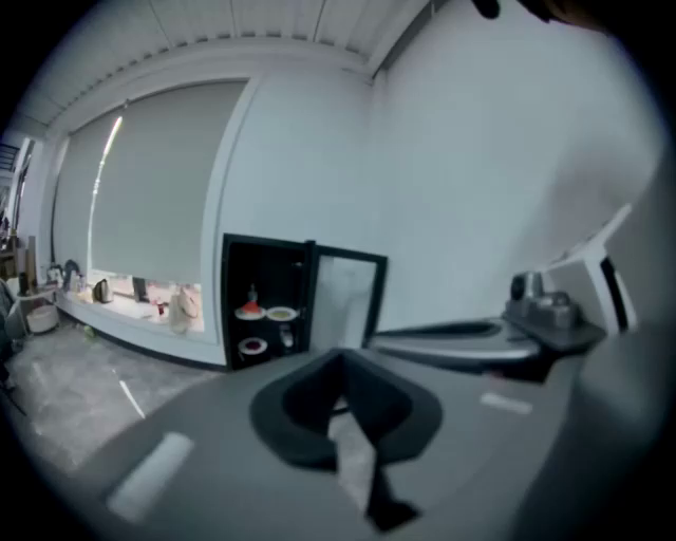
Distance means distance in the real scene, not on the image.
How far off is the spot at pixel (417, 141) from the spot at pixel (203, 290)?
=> About 1507 mm.
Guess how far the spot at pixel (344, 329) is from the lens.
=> The camera is 802 mm from the spot at pixel (344, 329).
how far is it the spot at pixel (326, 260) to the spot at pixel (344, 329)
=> About 384 mm apart.
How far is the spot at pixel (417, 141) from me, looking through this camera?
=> Roughly 613 mm from the viewpoint.
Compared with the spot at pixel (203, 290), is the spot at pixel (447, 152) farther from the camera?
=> No.
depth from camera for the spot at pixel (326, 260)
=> It's 664 mm away.
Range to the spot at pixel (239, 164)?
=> The camera is 811 mm from the spot at pixel (239, 164).
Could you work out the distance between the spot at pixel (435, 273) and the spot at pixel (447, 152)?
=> Estimated: 501 mm.
